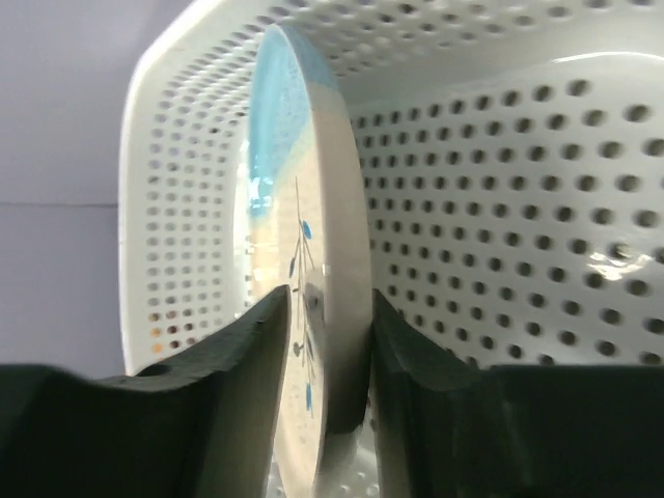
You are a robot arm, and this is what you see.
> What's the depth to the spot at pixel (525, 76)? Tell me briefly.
Approximately 0.145m.
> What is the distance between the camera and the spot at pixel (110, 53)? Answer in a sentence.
The camera is 0.243m from the spot at pixel (110, 53).
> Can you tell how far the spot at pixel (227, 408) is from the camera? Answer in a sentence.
It's 0.076m away.
